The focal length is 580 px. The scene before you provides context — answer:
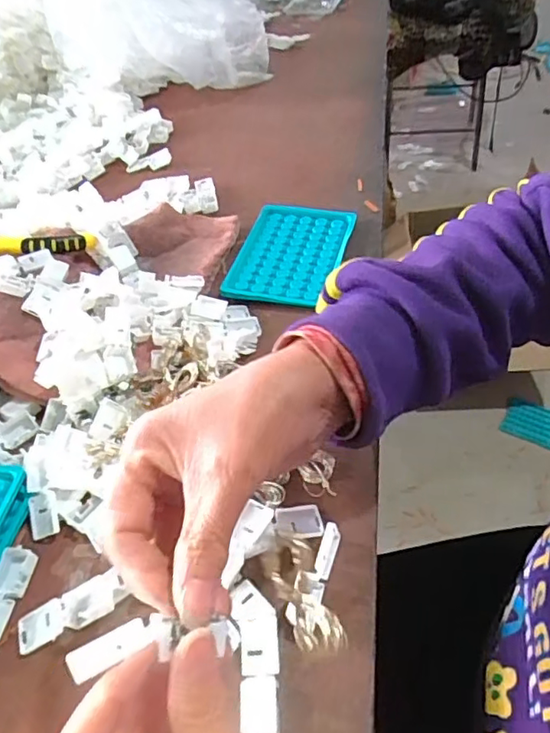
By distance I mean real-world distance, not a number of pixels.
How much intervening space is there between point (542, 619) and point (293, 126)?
63.7 centimetres

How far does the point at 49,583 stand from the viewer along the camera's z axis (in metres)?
0.36

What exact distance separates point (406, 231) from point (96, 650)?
1368 mm

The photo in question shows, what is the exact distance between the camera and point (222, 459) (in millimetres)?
231

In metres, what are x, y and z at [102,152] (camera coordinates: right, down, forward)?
(-0.215, -0.267, 0.702)

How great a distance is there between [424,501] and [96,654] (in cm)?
101.3

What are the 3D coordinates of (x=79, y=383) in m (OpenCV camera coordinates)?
(-0.142, 0.011, 0.422)

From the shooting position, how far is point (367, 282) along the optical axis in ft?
0.99

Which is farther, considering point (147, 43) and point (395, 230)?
point (395, 230)

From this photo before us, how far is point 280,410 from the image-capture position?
244mm

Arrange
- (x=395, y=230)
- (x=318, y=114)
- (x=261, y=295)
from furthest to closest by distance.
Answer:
(x=395, y=230) → (x=318, y=114) → (x=261, y=295)

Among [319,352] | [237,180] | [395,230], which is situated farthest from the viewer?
[395,230]

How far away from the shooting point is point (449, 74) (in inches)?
81.77

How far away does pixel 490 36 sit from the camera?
63.89 inches

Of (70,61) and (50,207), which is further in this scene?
(70,61)

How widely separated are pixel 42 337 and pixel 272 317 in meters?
0.18

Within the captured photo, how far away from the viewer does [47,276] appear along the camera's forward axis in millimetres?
484

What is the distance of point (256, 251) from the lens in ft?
1.76

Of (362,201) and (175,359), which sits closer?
(175,359)

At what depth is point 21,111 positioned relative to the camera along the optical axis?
77.3 centimetres

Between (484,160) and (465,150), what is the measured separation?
0.17 metres

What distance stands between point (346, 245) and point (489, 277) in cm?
23.9

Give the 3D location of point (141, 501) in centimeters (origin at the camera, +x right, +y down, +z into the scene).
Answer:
(-5.4, 5.4, 24.0)
